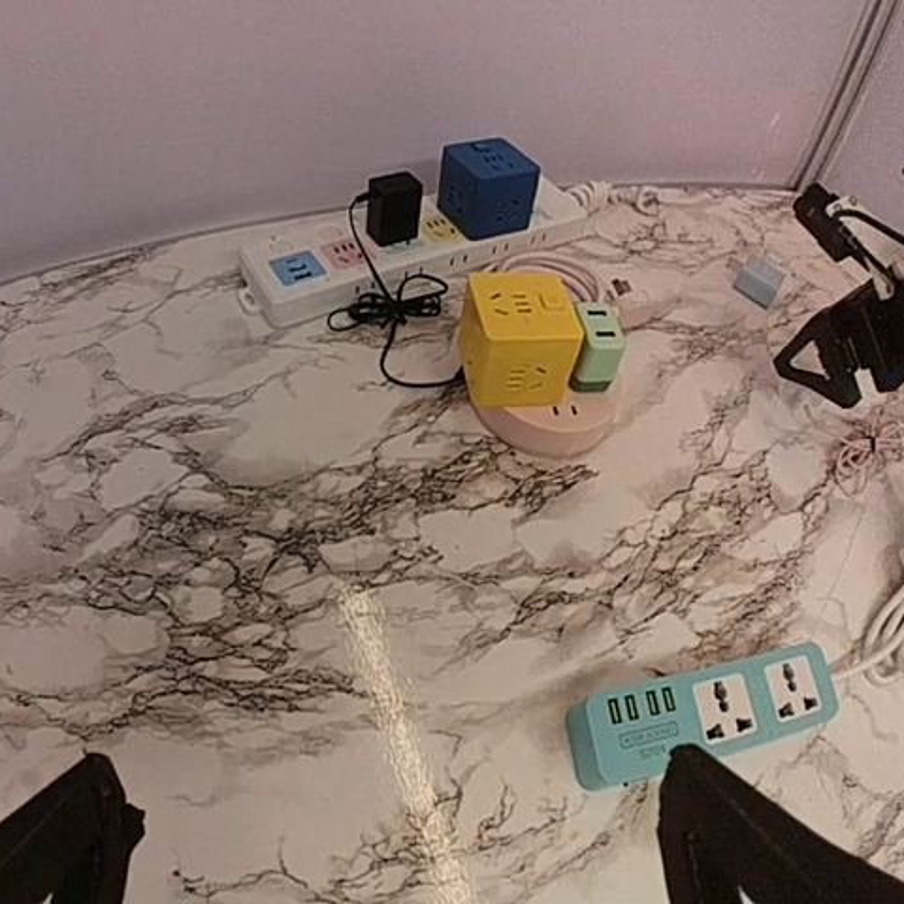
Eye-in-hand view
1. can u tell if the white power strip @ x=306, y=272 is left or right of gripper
Left, no doubt.
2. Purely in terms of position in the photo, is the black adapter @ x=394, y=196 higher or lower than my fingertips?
The black adapter @ x=394, y=196 is higher in the photo.
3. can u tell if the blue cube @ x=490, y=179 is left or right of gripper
Right, no doubt.
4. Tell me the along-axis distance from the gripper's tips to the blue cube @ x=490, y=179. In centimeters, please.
I'd say 42.6 cm.
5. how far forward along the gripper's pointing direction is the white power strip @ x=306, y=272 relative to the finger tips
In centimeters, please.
About 40.5 cm.
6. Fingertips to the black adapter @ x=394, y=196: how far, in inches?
Around 16.8 in, I'd say.
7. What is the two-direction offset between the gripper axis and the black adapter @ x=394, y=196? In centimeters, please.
Shift 0.3 cm right and 8.3 cm up.
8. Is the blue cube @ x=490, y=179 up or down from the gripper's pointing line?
Shift up.
